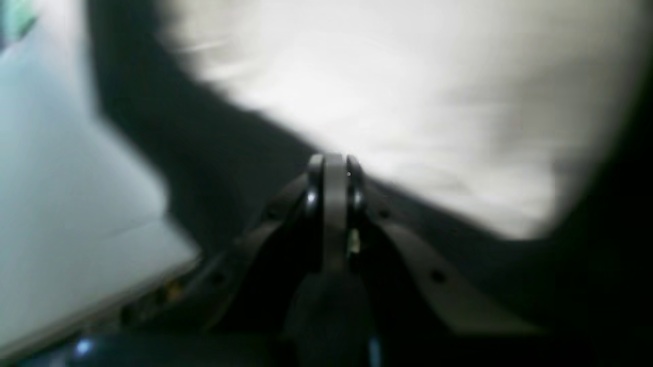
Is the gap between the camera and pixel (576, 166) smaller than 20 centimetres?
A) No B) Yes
B)
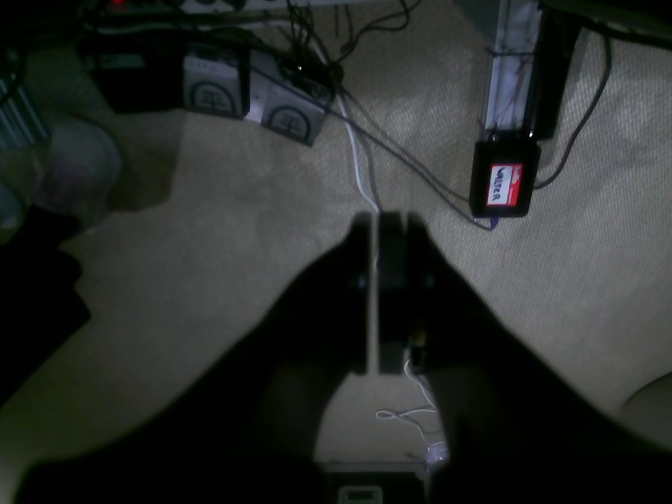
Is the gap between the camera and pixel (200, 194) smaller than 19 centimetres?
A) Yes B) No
B)
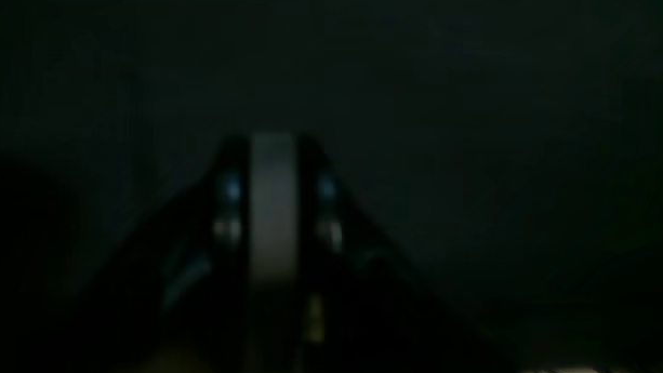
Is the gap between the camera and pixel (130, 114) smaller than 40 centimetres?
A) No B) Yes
B)
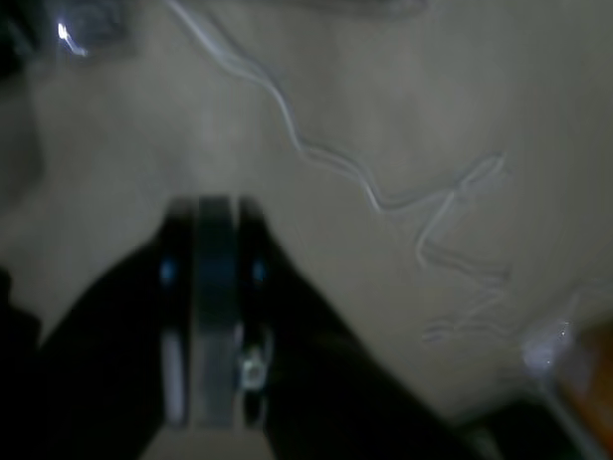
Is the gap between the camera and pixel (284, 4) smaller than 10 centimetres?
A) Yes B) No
B)
